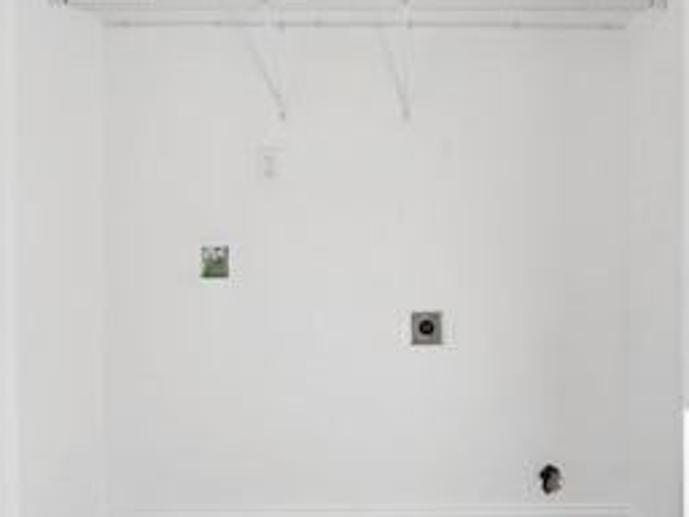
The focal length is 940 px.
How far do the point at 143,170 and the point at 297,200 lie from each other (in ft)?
1.75

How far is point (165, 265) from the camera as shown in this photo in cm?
328

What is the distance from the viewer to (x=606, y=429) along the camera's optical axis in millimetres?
3259

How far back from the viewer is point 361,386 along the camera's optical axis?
3.30 m

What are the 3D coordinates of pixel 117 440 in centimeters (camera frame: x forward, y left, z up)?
(335, 77, -61)

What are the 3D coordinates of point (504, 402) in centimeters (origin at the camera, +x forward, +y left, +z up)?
(327, -56, -49)

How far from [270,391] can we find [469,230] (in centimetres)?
88

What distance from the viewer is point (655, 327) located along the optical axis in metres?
2.90

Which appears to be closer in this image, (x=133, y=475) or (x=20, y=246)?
(x=20, y=246)

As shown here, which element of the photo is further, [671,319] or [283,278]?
[283,278]

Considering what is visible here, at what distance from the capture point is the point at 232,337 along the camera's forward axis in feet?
10.8

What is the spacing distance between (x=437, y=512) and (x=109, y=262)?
1.41 metres

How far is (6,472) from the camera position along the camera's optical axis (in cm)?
214

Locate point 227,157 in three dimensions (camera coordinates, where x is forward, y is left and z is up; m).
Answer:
(3.23, 0.40, 0.35)

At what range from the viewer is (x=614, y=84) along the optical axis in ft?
10.3

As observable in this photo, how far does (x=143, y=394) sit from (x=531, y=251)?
142cm

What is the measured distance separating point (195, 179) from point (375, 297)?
0.74 meters

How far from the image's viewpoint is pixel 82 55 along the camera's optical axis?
2989 millimetres

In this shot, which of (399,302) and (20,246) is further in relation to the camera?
(399,302)

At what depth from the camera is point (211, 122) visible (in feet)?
10.6

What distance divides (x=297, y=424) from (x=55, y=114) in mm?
1321
